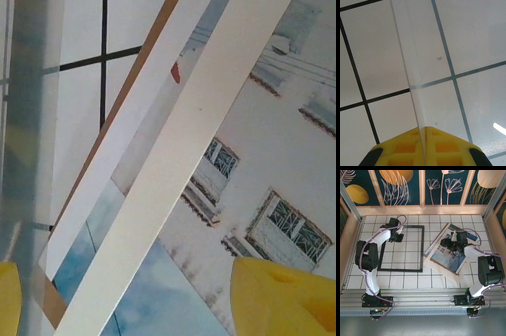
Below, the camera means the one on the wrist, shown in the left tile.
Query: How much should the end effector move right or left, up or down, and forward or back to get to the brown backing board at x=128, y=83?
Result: 5 millimeters to the right, 3 millimeters up, 133 millimeters forward.
